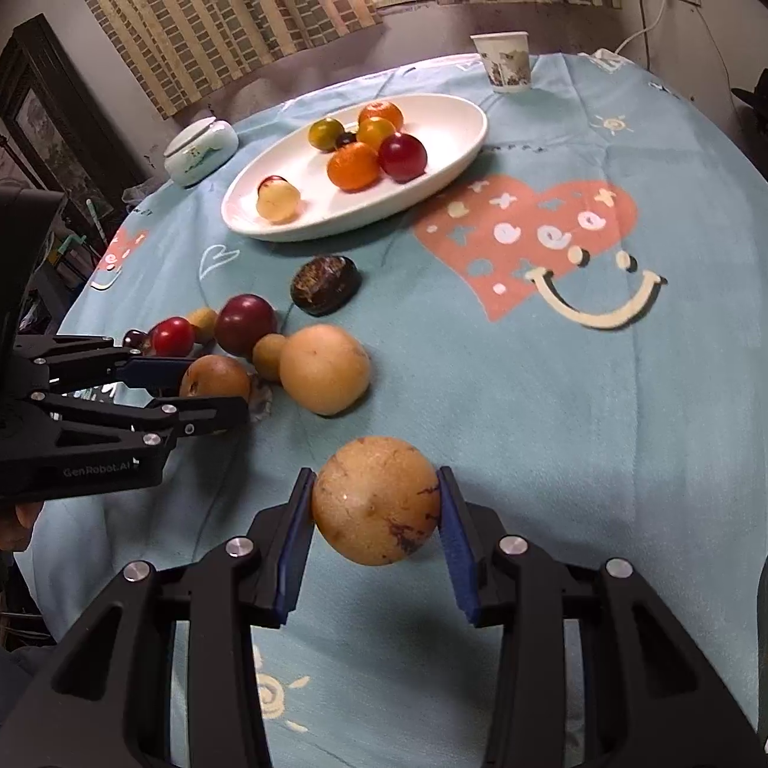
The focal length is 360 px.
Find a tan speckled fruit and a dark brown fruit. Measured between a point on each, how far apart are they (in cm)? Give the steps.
Tan speckled fruit: at (374, 500), depth ≈ 9.6 cm
Dark brown fruit: at (325, 283), depth ≈ 20.4 cm
Offset in the image plane ≈ 9.5 cm
Depth offset = 20.4 - 9.6 = 10.8 cm
Straight-line distance = √(offset in the image plane² + depth offset²) = √(9.5² + 10.8²) = 14.4 cm
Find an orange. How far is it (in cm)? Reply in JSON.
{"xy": [354, 166], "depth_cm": 24.8}
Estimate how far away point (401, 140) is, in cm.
22.9
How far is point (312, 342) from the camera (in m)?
0.167
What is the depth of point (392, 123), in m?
0.286
